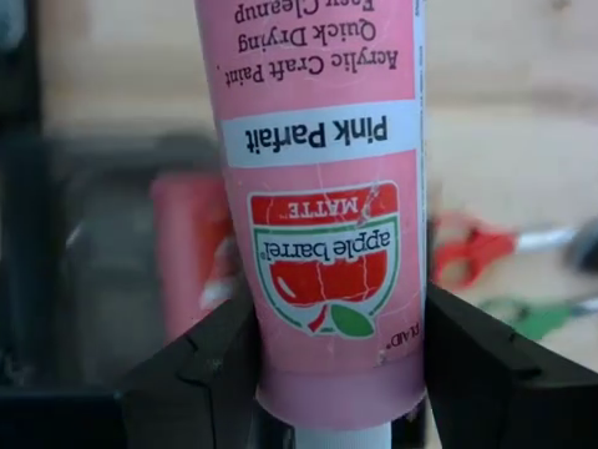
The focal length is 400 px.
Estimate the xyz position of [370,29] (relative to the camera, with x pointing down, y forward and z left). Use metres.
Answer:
(-0.032, 0.065, -0.012)

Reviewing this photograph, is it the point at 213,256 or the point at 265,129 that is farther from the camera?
the point at 213,256

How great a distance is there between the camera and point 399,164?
0.237ft

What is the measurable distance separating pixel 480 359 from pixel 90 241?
277 millimetres

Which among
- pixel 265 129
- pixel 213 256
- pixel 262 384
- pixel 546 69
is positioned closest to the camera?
pixel 265 129

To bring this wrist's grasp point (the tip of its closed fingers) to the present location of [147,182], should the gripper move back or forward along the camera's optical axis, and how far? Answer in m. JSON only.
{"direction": "forward", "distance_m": 0.170}

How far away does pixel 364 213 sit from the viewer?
72 millimetres

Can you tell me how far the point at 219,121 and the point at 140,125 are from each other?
22.5 centimetres

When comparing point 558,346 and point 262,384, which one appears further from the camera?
point 558,346

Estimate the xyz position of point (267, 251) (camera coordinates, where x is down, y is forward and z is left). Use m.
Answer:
(0.005, 0.076, 0.006)

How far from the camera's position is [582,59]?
0.295m

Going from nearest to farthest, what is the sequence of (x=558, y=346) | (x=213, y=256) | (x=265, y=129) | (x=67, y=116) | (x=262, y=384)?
(x=265, y=129)
(x=262, y=384)
(x=213, y=256)
(x=67, y=116)
(x=558, y=346)

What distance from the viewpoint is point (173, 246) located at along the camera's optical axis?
22.5 cm

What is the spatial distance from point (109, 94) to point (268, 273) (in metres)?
0.249

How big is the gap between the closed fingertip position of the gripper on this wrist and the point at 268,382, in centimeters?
3.1

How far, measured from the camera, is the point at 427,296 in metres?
0.093

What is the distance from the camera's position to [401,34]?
0.068 metres

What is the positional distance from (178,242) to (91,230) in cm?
9.6

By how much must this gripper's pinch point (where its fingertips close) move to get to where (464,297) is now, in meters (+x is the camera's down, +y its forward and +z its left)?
(0.035, 0.196, -0.116)

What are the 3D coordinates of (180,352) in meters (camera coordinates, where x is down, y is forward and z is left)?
(0.021, 0.067, 0.020)

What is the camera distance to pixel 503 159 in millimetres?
298

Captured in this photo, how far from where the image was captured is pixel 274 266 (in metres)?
0.076

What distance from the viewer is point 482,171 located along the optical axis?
0.298 metres

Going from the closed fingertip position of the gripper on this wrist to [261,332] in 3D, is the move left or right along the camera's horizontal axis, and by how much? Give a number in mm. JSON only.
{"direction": "left", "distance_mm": 18}

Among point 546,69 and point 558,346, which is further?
point 558,346

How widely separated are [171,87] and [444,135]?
19.5cm
